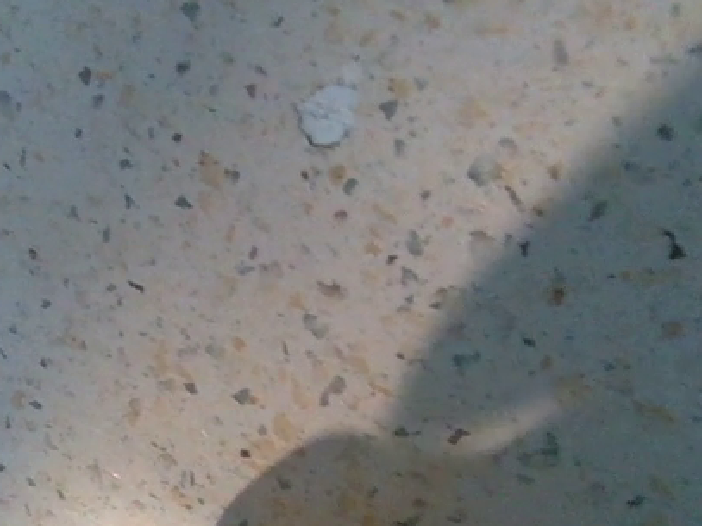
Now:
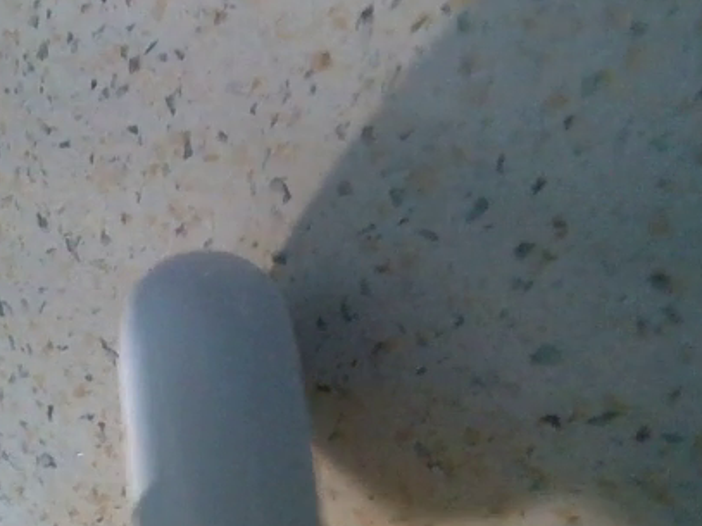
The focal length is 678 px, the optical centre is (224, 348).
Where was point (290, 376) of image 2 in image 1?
moved
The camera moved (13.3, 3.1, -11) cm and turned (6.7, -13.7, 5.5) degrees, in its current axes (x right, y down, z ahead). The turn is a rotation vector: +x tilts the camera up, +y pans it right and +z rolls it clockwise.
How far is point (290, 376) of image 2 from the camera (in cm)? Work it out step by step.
Match in image 1: it moved, so can't triangulate
Estimated depth: about 8.3 cm
